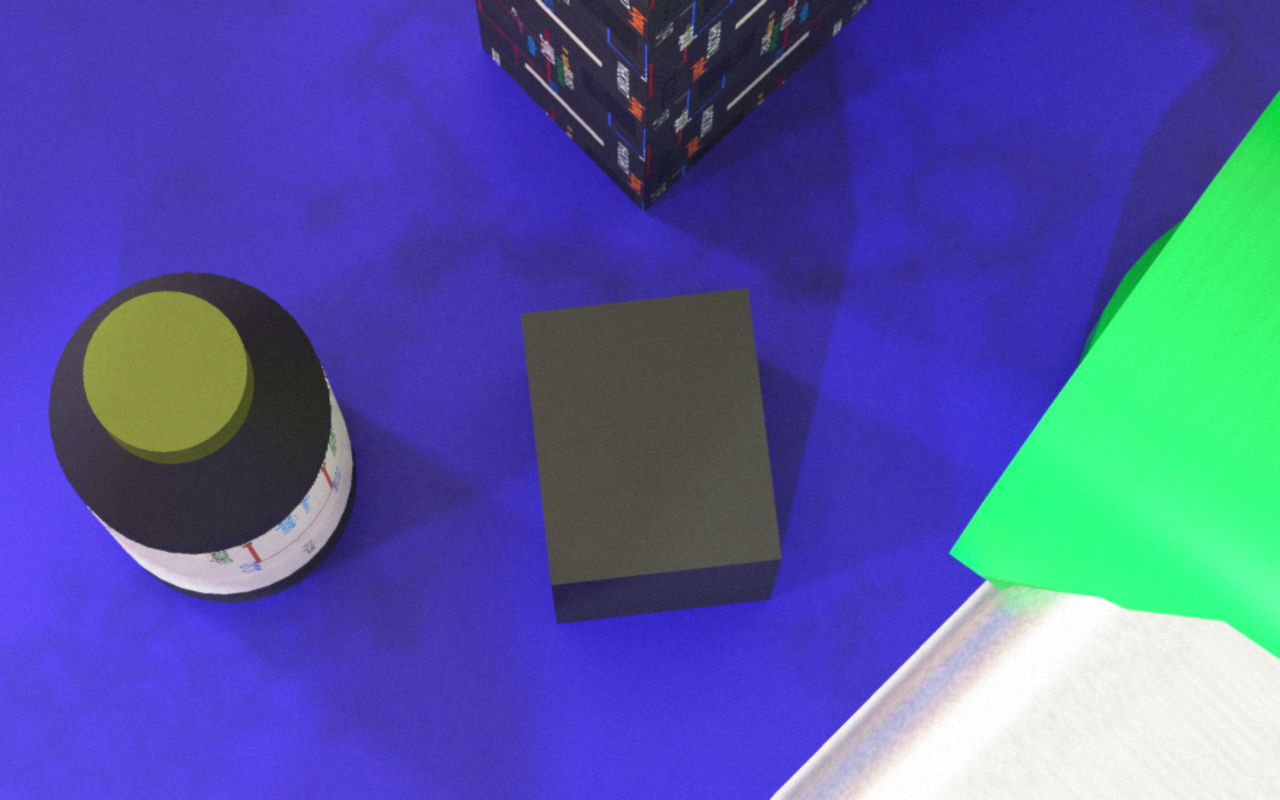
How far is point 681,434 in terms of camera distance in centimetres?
74.5

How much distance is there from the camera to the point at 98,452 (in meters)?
0.707

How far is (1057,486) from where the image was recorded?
450 mm

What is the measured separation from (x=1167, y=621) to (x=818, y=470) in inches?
13.95

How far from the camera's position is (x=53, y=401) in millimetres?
721

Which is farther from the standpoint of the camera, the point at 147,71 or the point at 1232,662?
the point at 147,71

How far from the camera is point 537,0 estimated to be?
736mm

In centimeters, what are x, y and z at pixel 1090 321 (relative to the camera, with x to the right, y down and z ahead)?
(9.7, -1.7, 81.2)

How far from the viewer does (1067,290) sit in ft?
2.667

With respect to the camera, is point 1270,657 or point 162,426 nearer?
point 1270,657

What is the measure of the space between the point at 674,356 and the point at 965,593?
0.313ft

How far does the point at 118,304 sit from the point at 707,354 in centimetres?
11.7

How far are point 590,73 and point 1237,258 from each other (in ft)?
1.051

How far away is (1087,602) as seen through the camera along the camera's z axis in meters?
0.458

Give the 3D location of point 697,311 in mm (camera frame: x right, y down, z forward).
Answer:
(11, -18, 750)

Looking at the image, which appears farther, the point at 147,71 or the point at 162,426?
the point at 147,71

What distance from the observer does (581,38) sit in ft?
2.393
